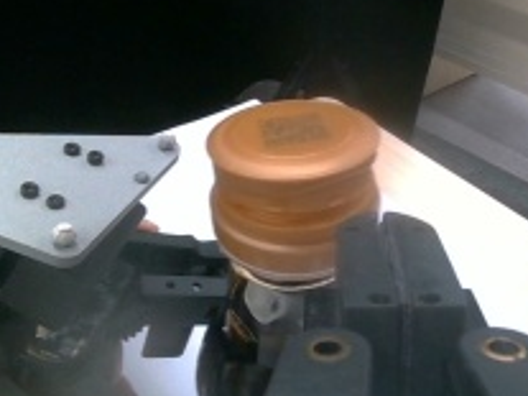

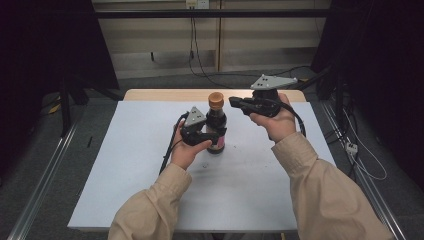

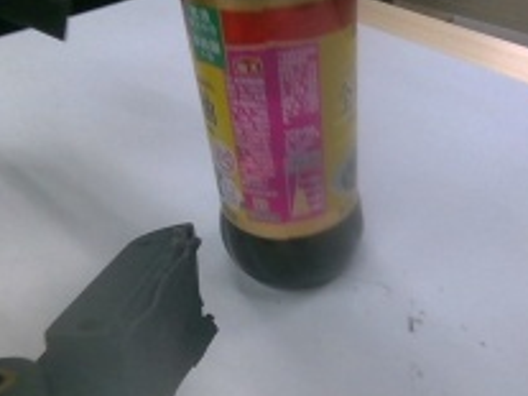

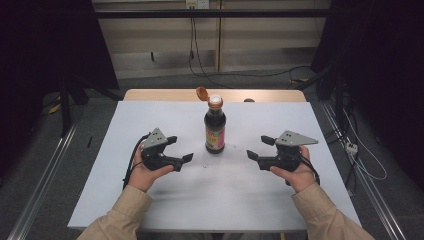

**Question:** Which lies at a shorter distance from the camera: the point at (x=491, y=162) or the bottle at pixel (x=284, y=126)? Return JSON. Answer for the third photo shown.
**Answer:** {"result": "bottle at pixel (x=284, y=126)"}

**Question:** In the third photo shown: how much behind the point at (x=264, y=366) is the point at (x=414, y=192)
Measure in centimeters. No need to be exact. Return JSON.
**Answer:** {"result_cm": 8}

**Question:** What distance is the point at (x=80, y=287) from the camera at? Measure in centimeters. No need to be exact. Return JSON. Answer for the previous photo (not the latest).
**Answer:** {"result_cm": 27}

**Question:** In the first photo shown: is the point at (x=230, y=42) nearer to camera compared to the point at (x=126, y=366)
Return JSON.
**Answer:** {"result": false}

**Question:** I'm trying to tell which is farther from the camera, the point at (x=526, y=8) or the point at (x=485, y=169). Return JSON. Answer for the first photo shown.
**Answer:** {"result": "point at (x=485, y=169)"}

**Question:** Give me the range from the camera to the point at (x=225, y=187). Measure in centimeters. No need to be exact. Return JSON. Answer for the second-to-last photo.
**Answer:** {"result_cm": 23}

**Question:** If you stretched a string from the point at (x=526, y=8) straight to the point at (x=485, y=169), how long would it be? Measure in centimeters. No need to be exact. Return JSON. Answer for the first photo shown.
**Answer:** {"result_cm": 50}

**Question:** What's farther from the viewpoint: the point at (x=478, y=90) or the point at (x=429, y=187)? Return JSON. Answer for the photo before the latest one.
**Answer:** {"result": "point at (x=478, y=90)"}

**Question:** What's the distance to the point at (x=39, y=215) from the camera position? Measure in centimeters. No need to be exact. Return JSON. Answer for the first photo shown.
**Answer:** {"result_cm": 15}

